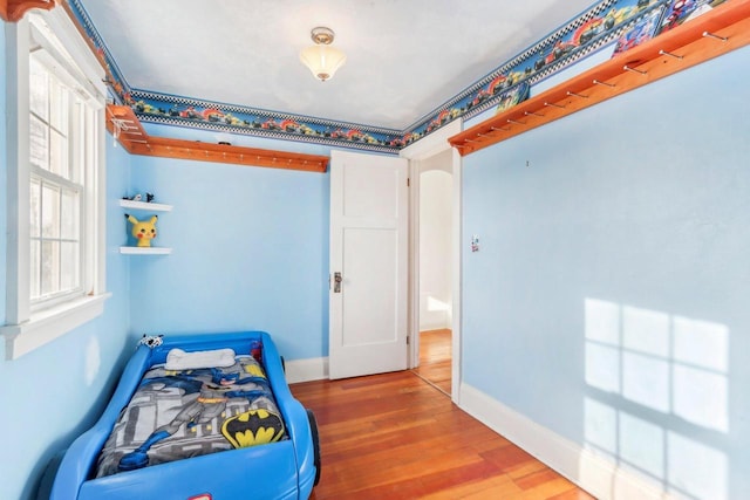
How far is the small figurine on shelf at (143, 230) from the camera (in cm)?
268.2
